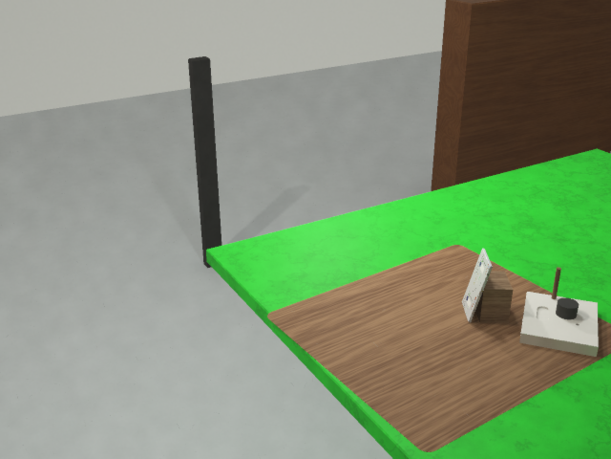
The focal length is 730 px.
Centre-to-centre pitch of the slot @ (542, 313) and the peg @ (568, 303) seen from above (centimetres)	4
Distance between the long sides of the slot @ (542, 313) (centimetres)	2
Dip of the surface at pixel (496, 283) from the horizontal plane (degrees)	0
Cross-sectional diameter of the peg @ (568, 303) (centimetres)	3
